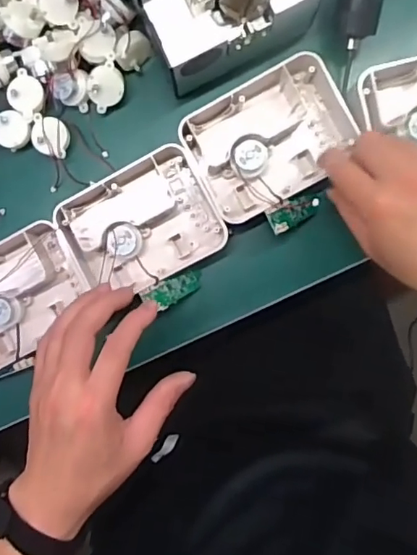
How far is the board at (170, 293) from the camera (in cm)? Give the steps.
Edge pixels: (143, 301), (194, 270)
Real size: about 5.2 cm
Size in pixels = sqrt((194 - 143)^2 + (301 - 270)^2) = 60 px
Focal length: about 530 px
Distance from the camera = focal length * real size / size in pixels = 530 * 5.2 / 60 = 45.9 cm
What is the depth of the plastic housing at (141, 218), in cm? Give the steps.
Edge pixels: (78, 261), (207, 190)
Real size: about 12.9 cm
Size in pixels = sqrt((207 - 78)^2 + (261 - 190)^2) = 147 px
Distance from the camera = focal length * real size / size in pixels = 530 * 12.9 / 147 = 46.5 cm
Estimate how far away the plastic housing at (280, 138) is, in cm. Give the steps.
Edge pixels: (203, 177), (345, 100)
Real size: about 13.6 cm
Size in pixels = sqrt((345 - 203)^2 + (177 - 100)^2) = 162 px
Distance from the camera = focal length * real size / size in pixels = 530 * 13.6 / 162 = 44.5 cm
